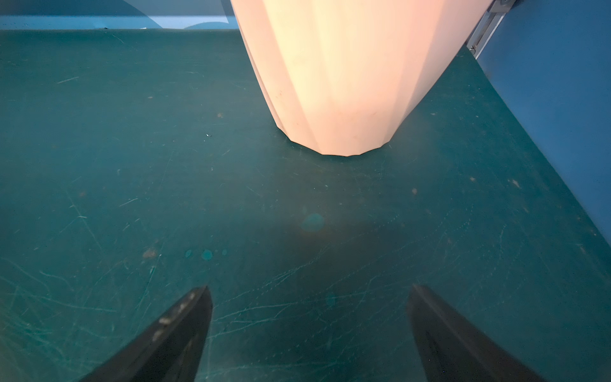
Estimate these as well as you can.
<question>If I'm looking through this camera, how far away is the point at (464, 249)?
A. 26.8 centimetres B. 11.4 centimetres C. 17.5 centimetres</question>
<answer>C. 17.5 centimetres</answer>
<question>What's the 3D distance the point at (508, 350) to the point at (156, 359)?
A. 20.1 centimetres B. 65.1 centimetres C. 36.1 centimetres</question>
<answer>A. 20.1 centimetres</answer>
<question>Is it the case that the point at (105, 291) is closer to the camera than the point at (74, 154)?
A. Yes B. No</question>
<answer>A. Yes</answer>
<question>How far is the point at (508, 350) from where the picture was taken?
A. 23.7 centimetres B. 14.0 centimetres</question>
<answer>B. 14.0 centimetres</answer>
